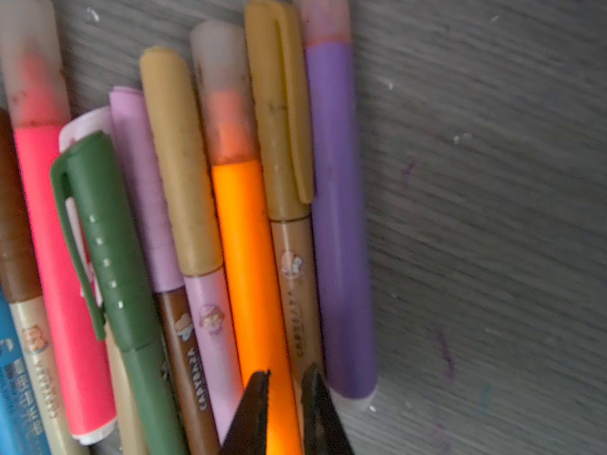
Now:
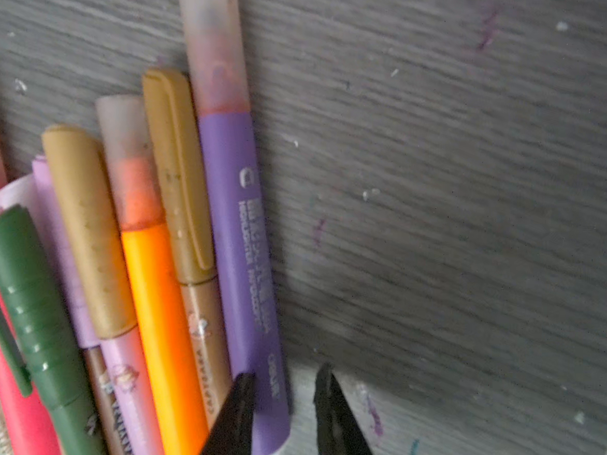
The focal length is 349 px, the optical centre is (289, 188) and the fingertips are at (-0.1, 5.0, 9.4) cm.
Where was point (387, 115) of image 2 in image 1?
[484, 61]
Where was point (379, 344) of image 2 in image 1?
[459, 289]
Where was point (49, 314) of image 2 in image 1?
[129, 248]
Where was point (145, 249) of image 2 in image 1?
[239, 184]
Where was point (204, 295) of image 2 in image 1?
[297, 233]
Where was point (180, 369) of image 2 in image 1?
[268, 311]
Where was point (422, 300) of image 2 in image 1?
[505, 244]
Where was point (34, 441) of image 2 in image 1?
[89, 394]
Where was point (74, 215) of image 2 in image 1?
[169, 143]
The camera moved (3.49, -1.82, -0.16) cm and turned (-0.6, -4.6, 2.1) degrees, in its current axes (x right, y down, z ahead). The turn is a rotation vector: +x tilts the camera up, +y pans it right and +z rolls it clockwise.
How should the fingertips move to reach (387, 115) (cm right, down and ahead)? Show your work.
Match in image 1: (484, 61)
Lens distortion: small
Corrected for the turn = (484, 61) rotated by (0.6, 4.6, -2.1) degrees = (518, 42)
Shift in x = 518 − 387 = 131 px
Pixels from centre = 518 − 289 = 229 px
Depth = (focal length × move right − pixels from centre × move ahead) / shift = (349 × 3.49 − 229 × (-0.16)) / 131 = (1218.01 − (-36.64)) / 131 = 1254.65 / 131 = 9.6 cm
Right of the camera = (x − centre x) × depth / focal length = (387 − 289) × 9.6 / 349 = 2.7 cm
Down from the camera = (y − centre y) × depth / focal length = (115 − 188) × 9.6 / 349 = -2.0 cm
From the fingertips = (right, down, depth) − fingertips = (2.7, -2.0, 9.6) − (-0.1, 5.0, 9.4) = (2.8, -7.0, 0.2) cm
Would closing now pinch that exact spot? no
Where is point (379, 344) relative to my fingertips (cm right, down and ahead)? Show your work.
Match in image 1: (459, 289)
Lens distortion: small
Corrected for the turn = (459, 289) rotated by (0.6, 4.6, -2.1) degrees = (498, 282)
Shift in x = 498 − 379 = 119 px
Pixels from centre = 498 − 289 = 209 px
Depth = (focal length × move right − pixels from centre × move ahead) / shift = (349 × 3.49 − 209 × (-0.16)) / 119 = (1218.01 − (-33.44)) / 119 = 1251.45 / 119 = 10.5 cm
Right of the camera ≈ 2.7 cm
Down from the camera ≈ 4.4 cm
From the fingertips = (right, down, depth) − fingertips = (2.7, 4.4, 10.5) − (-0.1, 5.0, 9.4) = (2.8, -0.6, 1.1) cm
Would closing now pinch that exact spot? maybe
